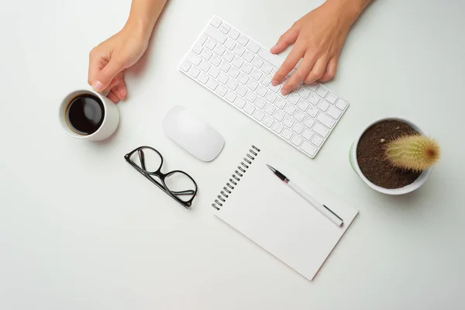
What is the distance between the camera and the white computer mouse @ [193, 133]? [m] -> 0.788m
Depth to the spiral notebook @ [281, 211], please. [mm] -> 782mm
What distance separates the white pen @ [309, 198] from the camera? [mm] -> 777mm
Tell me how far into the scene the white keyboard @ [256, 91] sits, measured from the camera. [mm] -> 796mm
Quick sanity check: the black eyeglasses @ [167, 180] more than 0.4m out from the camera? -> yep
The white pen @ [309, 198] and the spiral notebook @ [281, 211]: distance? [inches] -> 2.0in
